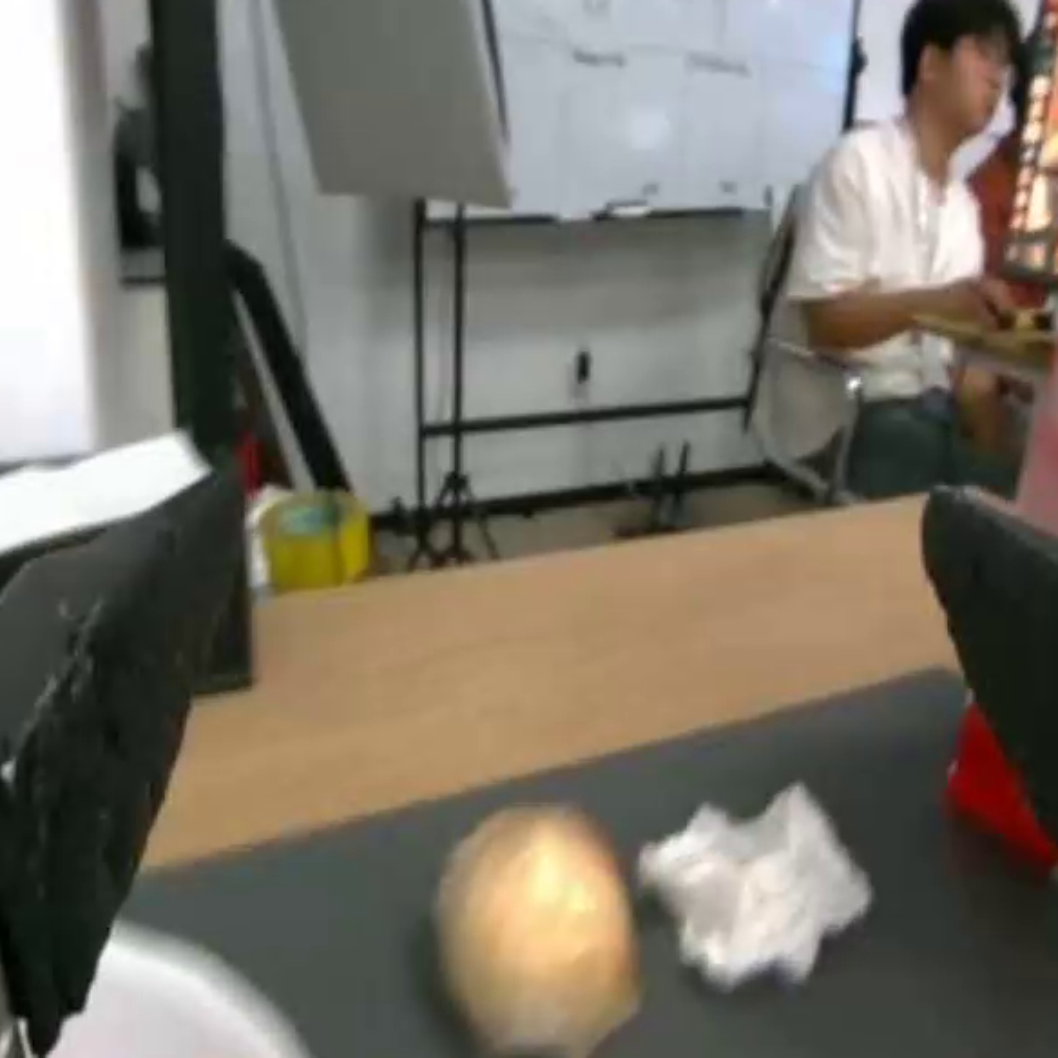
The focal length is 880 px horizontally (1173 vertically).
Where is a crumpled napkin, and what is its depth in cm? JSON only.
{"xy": [752, 881], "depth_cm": 39.3}
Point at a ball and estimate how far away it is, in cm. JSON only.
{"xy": [537, 935], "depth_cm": 33.8}
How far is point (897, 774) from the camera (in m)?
0.516
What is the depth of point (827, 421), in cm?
203.8
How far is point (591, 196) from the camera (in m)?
2.905
